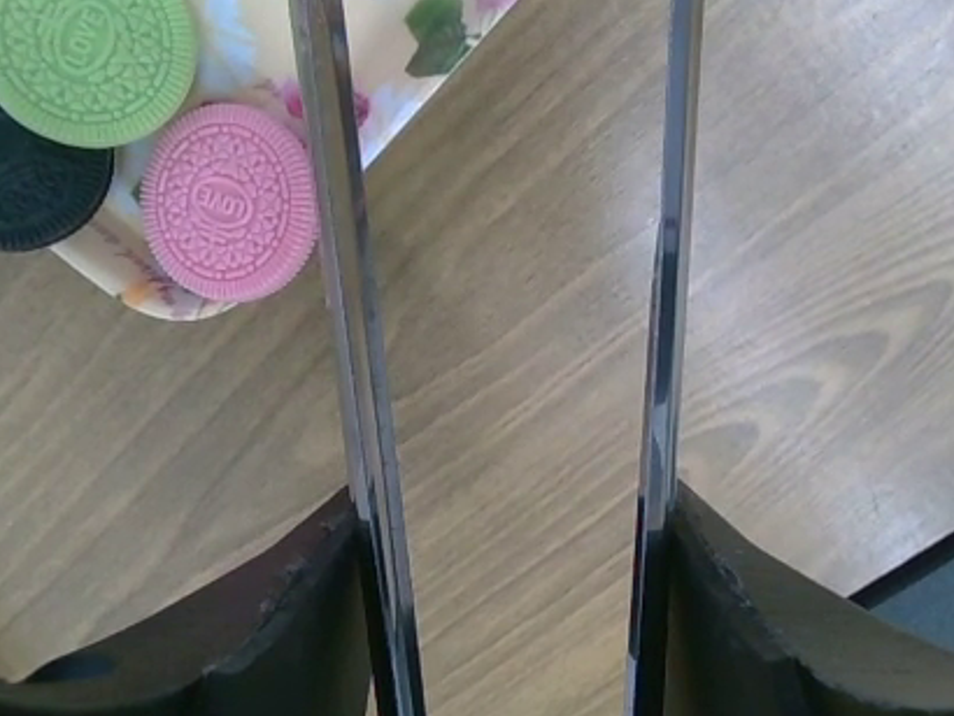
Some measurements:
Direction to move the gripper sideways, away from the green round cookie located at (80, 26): right.
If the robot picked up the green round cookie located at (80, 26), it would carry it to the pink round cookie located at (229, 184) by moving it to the right in the frame.
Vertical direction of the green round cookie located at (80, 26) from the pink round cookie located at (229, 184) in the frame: up
